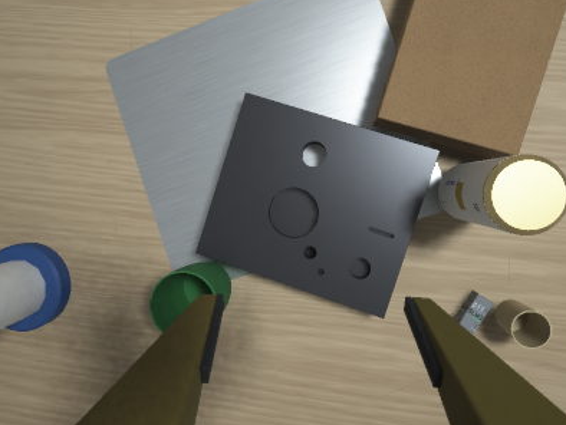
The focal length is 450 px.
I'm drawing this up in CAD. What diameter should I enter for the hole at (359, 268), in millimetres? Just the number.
20
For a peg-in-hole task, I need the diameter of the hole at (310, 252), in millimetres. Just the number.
12
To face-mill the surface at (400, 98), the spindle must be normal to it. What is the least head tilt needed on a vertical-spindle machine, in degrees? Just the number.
0
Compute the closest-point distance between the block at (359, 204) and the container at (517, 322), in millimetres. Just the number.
97
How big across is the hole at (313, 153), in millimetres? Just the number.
23
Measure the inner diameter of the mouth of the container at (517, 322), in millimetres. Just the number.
30
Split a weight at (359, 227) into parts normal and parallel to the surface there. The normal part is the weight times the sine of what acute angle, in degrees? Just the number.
89
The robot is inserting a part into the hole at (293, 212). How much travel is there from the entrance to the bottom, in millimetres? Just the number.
11
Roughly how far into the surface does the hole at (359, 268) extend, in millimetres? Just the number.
12
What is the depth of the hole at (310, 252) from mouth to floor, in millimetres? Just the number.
19
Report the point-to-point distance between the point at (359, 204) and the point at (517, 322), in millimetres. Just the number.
182
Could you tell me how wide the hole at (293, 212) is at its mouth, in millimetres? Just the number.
47
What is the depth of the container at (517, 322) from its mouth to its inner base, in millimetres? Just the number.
38
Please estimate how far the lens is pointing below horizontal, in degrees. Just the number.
83
